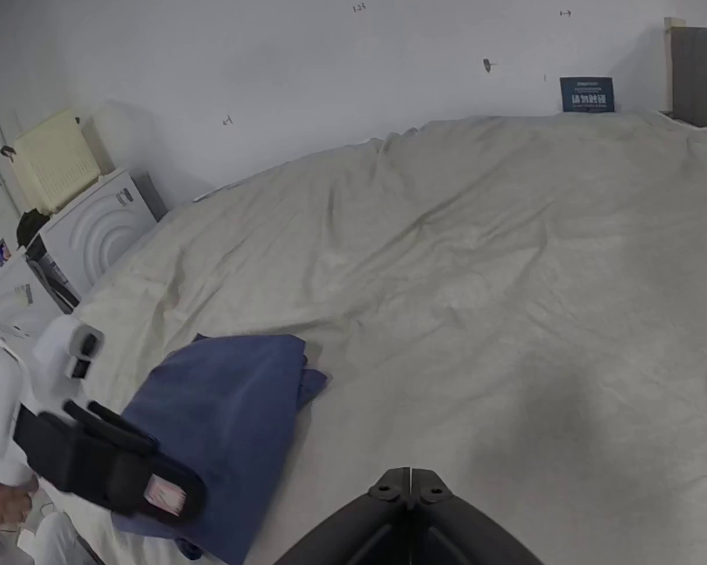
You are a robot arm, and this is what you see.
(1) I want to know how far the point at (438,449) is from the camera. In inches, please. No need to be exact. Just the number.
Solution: 8
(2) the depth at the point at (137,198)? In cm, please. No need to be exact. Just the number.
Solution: 142
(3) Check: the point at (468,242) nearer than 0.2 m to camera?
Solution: no
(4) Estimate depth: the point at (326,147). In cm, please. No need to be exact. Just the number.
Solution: 119
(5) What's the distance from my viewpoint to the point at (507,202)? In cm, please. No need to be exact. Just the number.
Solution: 41
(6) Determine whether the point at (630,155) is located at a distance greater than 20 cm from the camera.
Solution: yes
